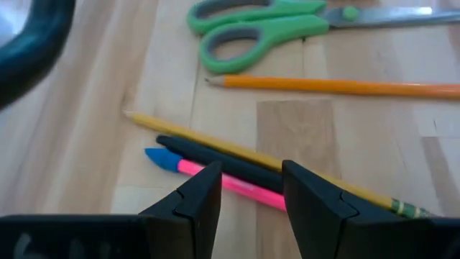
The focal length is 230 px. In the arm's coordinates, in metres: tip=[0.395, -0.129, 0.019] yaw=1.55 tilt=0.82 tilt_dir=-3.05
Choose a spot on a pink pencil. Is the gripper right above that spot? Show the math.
Pink pencil: pixel (237, 183)
Going straight down, the gripper lands at: (254, 182)
Offset right in the image: about -0.009 m
Offset up in the image: about 0.000 m
Image right, in the arm's axes = (cos(yaw), sin(yaw)) = (cos(1.55), sin(1.55)) = (0.021, 1.000)
Image up, in the arm's axes = (-sin(yaw), cos(yaw)) = (-1.000, 0.021)
Move = offset right * image right + offset up * image up = -0.009 * (0.021, 1.000) + 0.000 * (-1.000, 0.021) = (0.000, -0.009) m
New position = tip + move = (0.395, -0.129) + (0.000, -0.009) = (0.395, -0.138) m
Length of the move = sqrt(0.000^2 + (-0.009)^2) = 0.009 m
Lined up (within 0.02 m)? 0.009 < 0.02, so yes
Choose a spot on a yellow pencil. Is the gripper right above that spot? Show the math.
Yellow pencil: pixel (216, 144)
Going straight down, the gripper lands at: (254, 182)
Offset right in the image: about -0.021 m
Offset up in the image: about 0.024 m
Image right, in the arm's axes = (cos(yaw), sin(yaw)) = (cos(1.55), sin(1.55)) = (0.021, 1.000)
Image up, in the arm's axes = (-sin(yaw), cos(yaw)) = (-1.000, 0.021)
Move = offset right * image right + offset up * image up = -0.021 * (0.021, 1.000) + 0.024 * (-1.000, 0.021) = (-0.024, -0.020) m
New position = tip + move = (0.395, -0.129) + (-0.024, -0.020) = (0.371, -0.149) m
Length of the move = sqrt((-0.024)^2 + (-0.020)^2) = 0.031 m
Lined up (within 0.02 m)? 0.031 >= 0.02, so no
